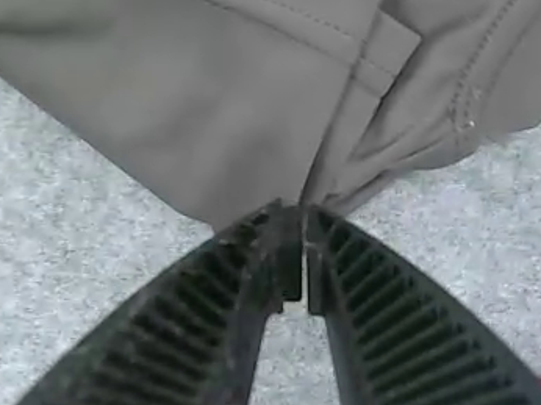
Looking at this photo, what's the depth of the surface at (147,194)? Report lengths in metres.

It's about 0.216 m away.

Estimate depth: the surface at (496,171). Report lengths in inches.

That's 8.1 in.

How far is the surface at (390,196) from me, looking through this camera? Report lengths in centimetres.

About 21.2 cm.

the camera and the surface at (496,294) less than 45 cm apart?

Yes

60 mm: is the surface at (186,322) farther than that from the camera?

Yes

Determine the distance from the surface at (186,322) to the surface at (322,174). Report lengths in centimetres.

approx 10.6 cm

